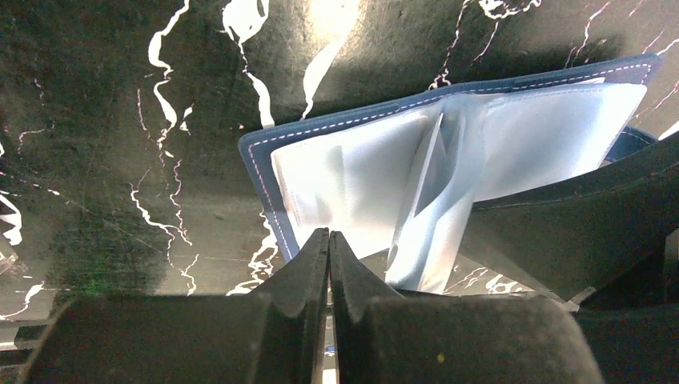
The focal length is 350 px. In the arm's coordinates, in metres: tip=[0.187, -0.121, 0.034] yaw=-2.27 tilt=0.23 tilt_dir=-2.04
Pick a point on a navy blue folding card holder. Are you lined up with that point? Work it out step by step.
Navy blue folding card holder: at (632, 70)
Going straight down, the gripper lands at: (319, 207)
Gap right in the picture ≈ 0.132 m
Gap up in the picture ≈ 0.055 m
Picture right, in the arm's axes = (cos(yaw), sin(yaw)) = (cos(-2.27), sin(-2.27)) = (-0.644, -0.765)
Picture up, in the arm's axes = (-sin(yaw), cos(yaw)) = (0.765, -0.644)
Move = gap right × picture right + gap up × picture up = 0.132 × (-0.644, -0.765) + 0.055 × (0.765, -0.644) = (-0.043, -0.136) m
Goal = tip + move = (0.187, -0.121) + (-0.043, -0.136) = (0.144, -0.257) m
Length of the move = √((-0.043)² + (-0.136)²) = 0.143 m
Lined up (within 0.02 m)? 0.143 ≥ 0.02, so no
